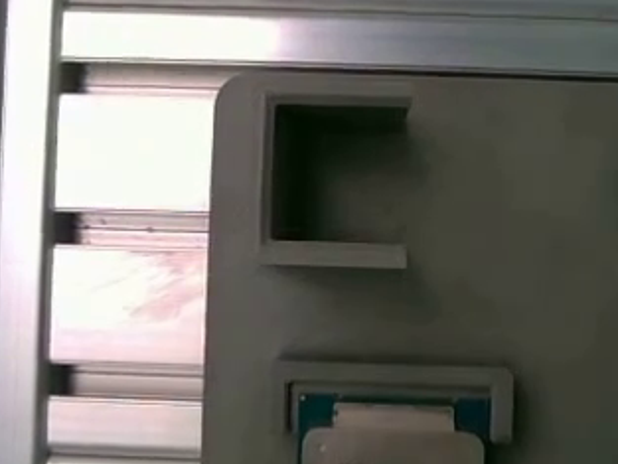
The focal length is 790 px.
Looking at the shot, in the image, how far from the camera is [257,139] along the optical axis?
0.525 feet

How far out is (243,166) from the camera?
200mm

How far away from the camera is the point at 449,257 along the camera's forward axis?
0.197 m

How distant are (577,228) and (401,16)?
0.234 feet

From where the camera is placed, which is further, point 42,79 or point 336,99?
point 42,79

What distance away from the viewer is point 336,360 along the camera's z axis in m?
0.198

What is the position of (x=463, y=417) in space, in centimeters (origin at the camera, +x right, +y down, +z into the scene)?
(3.6, 4.3, 18.3)

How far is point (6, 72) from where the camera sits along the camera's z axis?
21.0 cm

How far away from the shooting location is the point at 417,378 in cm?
18.6

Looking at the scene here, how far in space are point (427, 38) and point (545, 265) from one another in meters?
0.066

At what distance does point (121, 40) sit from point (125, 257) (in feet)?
0.190

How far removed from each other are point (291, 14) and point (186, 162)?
4.8cm

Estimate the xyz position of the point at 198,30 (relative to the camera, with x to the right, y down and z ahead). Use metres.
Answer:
(-0.029, -0.054, 0.208)

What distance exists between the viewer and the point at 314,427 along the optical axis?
18.5 cm

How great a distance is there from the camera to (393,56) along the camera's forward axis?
0.670 feet

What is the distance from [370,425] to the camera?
0.599 ft

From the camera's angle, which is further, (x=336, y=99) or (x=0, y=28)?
(x=0, y=28)

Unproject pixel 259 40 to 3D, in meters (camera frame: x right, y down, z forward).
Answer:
(-0.013, -0.051, 0.207)

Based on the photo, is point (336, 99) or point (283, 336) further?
point (283, 336)

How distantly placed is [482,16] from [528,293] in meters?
0.073

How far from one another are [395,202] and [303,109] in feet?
0.135
